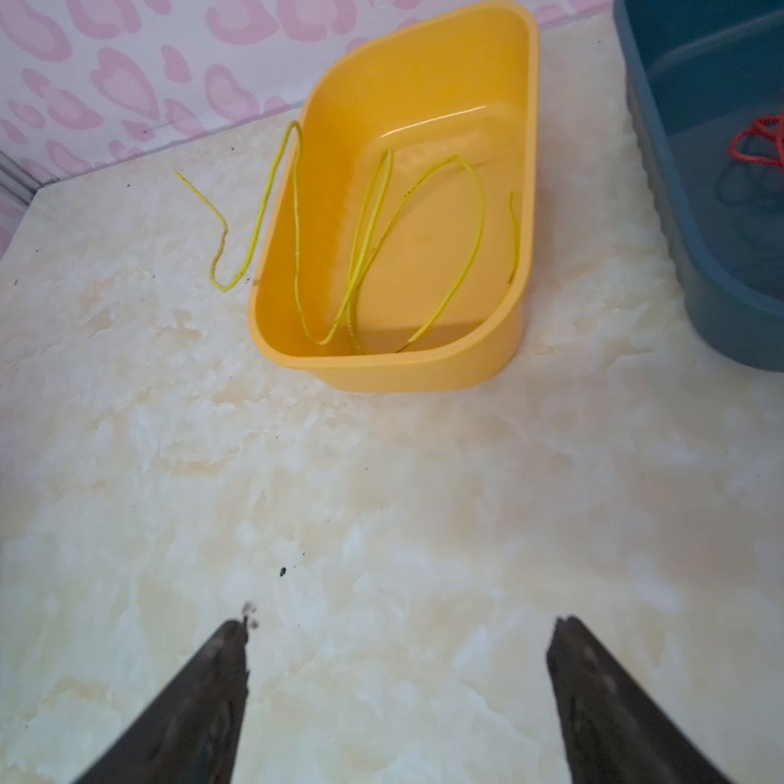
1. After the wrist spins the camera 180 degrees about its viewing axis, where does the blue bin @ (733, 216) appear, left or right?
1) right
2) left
2) left
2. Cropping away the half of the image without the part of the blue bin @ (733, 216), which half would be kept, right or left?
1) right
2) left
1) right
